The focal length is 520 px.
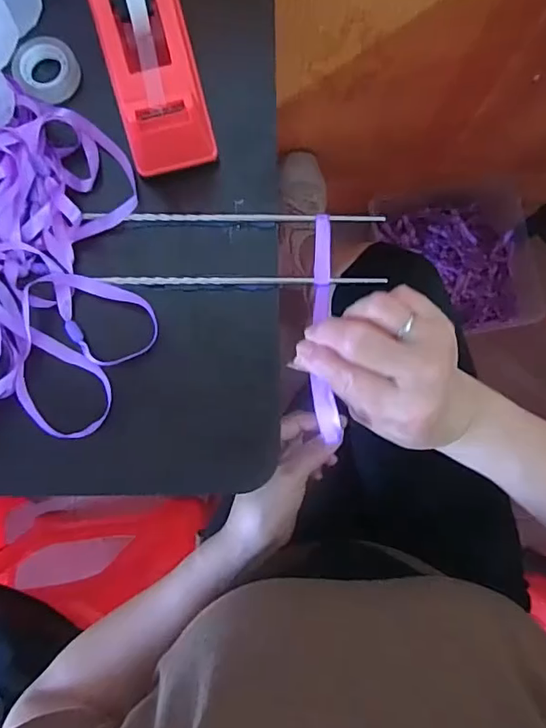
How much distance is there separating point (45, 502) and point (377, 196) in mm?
960

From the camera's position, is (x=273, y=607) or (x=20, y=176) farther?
(x=20, y=176)

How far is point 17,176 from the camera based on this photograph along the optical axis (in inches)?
14.39

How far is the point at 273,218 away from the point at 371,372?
0.536 ft

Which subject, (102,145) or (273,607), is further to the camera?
(102,145)

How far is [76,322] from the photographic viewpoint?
38.2cm

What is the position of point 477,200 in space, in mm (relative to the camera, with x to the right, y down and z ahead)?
(414, -332, 1055)

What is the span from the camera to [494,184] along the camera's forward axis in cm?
103.8

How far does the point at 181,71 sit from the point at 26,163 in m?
0.13

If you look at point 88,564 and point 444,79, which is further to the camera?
point 88,564

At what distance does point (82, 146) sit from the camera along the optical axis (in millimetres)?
393

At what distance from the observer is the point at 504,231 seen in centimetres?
105.9

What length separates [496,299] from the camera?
3.519 ft

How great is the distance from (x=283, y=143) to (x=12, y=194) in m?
0.75

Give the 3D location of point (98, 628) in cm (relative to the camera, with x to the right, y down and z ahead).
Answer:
(-13.9, 21.1, 41.6)

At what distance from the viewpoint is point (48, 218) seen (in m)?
0.37

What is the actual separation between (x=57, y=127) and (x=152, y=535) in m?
0.64

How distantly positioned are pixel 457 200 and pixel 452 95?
0.980 feet

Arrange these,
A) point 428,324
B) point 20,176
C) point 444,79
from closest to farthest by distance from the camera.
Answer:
point 428,324 < point 20,176 < point 444,79

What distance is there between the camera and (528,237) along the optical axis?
41.77 inches

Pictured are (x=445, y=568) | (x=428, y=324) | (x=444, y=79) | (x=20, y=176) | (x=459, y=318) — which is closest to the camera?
(x=428, y=324)

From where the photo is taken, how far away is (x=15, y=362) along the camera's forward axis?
36.9cm

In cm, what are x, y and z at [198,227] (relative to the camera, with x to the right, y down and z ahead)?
(-5.6, -10.3, 39.1)
